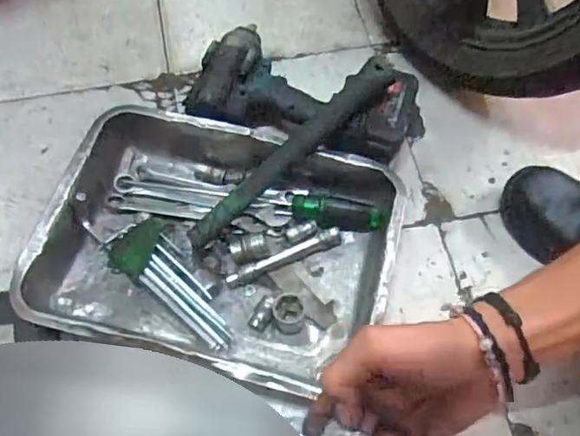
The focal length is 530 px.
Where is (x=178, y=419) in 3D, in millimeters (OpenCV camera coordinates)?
(-107, 193, 501)

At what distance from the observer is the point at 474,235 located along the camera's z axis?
66.6 centimetres

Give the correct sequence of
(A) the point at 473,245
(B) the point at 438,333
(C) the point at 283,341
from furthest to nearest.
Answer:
(A) the point at 473,245, (C) the point at 283,341, (B) the point at 438,333

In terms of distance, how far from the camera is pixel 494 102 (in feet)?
2.429

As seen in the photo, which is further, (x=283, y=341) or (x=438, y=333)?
(x=283, y=341)

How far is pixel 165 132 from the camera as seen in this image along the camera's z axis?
0.662 m

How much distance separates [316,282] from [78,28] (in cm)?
53.2

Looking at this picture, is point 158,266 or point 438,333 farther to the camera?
point 158,266

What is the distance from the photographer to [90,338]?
0.531 m

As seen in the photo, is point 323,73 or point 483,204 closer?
point 483,204

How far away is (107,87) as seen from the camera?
760 mm

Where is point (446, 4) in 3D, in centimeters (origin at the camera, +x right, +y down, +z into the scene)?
(22.0, -29.9, 75.8)

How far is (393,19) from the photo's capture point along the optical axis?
0.787 metres

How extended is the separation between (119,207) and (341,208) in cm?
27.5

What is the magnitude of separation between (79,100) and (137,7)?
194 millimetres

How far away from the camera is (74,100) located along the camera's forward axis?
751mm

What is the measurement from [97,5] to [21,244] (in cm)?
40.6

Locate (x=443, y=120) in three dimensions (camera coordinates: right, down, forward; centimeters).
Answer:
(21.1, -13.4, 73.7)

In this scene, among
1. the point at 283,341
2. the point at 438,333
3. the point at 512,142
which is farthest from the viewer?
the point at 512,142

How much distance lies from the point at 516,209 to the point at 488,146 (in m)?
0.124

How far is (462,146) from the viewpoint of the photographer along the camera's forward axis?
725 mm

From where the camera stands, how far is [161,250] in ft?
1.949

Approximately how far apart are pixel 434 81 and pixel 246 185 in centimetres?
29.3
